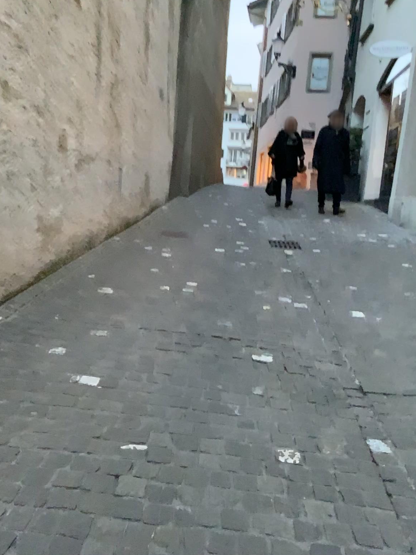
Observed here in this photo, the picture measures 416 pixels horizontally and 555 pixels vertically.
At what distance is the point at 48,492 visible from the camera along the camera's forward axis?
6.26 feet

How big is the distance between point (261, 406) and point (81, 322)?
1331mm

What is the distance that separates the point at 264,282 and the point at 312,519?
10.1 feet

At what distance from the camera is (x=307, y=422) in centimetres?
261

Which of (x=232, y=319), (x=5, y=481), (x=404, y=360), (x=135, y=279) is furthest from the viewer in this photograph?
(x=135, y=279)

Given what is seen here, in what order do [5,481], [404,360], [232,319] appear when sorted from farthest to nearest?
[232,319] → [404,360] → [5,481]

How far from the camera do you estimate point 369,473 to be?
2.26 meters

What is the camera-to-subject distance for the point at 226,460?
2235 mm

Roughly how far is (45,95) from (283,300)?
231 cm

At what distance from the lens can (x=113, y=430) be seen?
92.1 inches

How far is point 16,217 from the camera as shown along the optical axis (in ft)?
12.0

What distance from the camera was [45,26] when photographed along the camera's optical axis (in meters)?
3.89

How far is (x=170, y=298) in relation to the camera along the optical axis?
13.6ft

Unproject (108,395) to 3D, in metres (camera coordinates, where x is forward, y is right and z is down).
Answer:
(2.63, -0.46, 0.54)

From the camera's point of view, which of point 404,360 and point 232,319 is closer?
point 404,360

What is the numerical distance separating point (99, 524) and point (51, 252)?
113 inches

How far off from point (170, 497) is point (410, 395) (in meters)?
1.55

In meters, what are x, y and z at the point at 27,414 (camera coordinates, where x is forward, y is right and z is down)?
(2.38, -0.75, 0.57)

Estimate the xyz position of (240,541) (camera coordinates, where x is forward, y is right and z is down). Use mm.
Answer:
(1809, 98, 810)

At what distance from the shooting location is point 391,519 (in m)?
2.01

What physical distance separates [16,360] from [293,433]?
141 cm

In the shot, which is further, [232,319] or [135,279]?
[135,279]
